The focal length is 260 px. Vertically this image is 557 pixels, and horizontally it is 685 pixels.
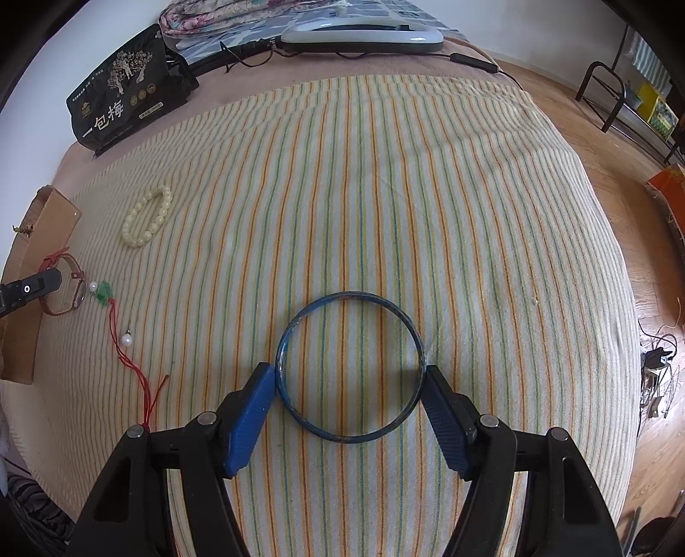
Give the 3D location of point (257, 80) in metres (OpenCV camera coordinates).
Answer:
(-0.109, -0.272, 0.233)

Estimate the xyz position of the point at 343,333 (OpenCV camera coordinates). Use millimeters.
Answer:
(0, 17, 126)

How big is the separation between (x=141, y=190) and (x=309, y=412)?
0.805 ft

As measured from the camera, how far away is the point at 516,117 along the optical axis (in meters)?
0.170

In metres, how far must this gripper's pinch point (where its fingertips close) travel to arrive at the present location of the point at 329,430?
0.032

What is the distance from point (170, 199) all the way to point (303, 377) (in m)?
0.175

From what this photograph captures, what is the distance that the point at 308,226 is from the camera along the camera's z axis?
14.6 centimetres

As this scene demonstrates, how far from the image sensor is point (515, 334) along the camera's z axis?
0.383 ft

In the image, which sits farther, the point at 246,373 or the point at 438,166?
the point at 438,166

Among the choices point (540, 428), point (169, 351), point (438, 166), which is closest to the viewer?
point (540, 428)

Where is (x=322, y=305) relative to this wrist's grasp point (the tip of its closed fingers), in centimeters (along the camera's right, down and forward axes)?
(-1.2, -3.3, 0.2)

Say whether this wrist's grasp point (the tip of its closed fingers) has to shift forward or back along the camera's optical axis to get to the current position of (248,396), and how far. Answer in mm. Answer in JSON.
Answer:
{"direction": "back", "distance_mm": 39}

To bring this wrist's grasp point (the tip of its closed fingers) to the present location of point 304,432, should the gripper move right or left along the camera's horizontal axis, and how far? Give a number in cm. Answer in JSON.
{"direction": "left", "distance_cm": 2.0}

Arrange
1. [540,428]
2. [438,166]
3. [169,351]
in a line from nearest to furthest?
[540,428] < [169,351] < [438,166]

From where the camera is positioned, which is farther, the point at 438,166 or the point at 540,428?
the point at 438,166

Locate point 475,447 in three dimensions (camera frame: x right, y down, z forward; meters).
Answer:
(0.040, 0.045, 0.063)

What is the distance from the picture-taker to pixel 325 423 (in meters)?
0.113

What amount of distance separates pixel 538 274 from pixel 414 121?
144 millimetres

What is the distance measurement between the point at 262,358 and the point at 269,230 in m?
0.073

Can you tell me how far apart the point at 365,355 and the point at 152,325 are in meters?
0.136

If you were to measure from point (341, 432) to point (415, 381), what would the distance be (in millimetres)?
42

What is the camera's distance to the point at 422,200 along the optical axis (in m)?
0.144

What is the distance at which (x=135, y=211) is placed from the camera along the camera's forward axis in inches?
6.78

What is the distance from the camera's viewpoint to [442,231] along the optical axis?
137 millimetres

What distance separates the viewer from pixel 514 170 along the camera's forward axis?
0.148m

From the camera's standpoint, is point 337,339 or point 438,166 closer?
point 337,339

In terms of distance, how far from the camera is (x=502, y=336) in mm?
117
